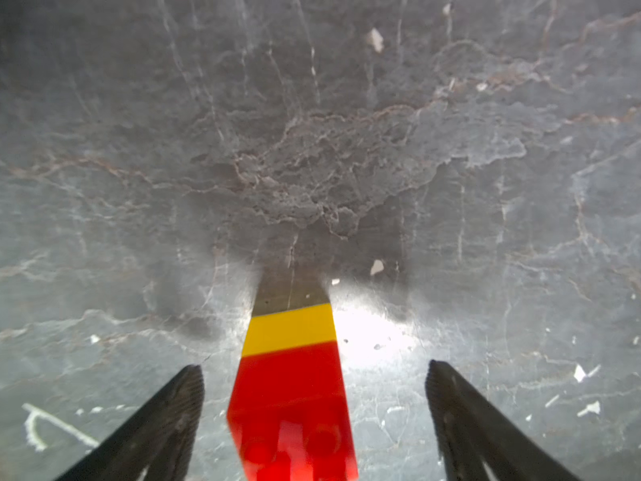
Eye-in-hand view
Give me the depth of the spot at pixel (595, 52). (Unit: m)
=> 0.082 m
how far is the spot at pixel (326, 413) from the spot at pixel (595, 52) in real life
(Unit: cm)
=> 12.8 cm
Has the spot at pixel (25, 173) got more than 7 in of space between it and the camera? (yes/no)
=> no
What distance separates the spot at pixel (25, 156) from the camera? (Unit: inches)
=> 3.1 in
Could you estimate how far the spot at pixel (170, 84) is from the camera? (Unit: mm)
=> 76 mm
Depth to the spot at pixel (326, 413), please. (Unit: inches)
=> 2.8 in
